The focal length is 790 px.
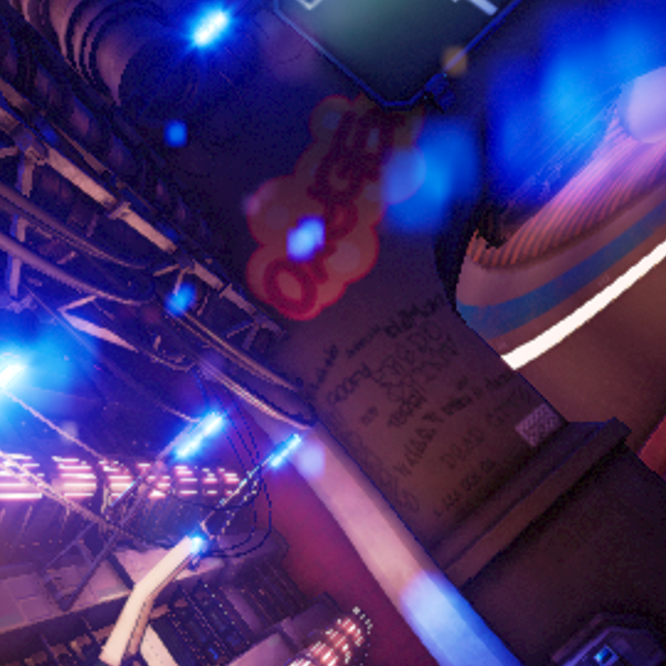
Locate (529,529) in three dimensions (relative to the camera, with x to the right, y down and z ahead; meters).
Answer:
(4.32, 4.39, 19.18)

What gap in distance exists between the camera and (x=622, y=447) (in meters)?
19.2

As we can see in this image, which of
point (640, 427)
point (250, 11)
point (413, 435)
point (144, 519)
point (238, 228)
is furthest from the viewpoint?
point (640, 427)

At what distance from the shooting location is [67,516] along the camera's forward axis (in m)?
12.5

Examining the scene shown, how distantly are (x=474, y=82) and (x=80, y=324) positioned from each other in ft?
45.7

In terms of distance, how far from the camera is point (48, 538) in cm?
1222

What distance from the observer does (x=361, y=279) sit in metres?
21.4

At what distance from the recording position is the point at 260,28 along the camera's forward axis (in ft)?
75.0

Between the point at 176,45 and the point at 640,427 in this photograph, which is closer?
the point at 176,45

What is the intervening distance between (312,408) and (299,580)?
5238 mm

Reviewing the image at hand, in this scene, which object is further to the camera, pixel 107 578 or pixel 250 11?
pixel 250 11

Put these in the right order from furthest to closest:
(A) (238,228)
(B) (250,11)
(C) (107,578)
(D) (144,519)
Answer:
1. (B) (250,11)
2. (A) (238,228)
3. (D) (144,519)
4. (C) (107,578)

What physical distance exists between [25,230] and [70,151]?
4.87 feet

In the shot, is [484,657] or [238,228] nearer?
[484,657]

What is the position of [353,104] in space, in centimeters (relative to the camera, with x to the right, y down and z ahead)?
(49, -656, 2233)

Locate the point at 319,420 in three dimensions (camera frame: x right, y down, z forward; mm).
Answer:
(-455, 2070, 19591)

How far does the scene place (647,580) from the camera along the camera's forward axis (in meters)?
18.7

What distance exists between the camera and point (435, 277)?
21.1 meters

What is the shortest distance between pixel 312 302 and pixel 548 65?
10.1 metres

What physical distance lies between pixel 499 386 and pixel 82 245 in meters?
13.6

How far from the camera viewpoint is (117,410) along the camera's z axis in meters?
19.0

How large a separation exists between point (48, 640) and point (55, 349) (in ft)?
36.0

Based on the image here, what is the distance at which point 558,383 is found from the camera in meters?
41.4
